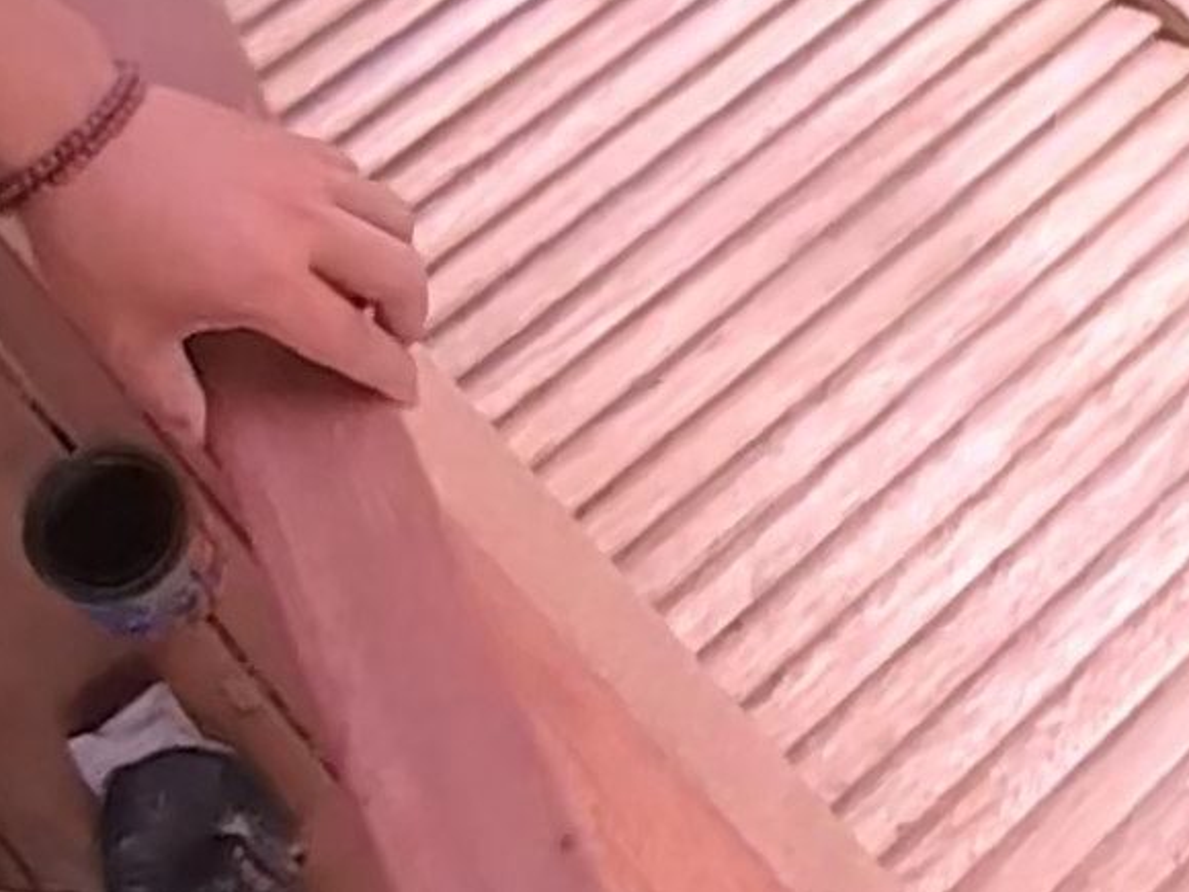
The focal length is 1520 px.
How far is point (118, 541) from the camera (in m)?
1.000
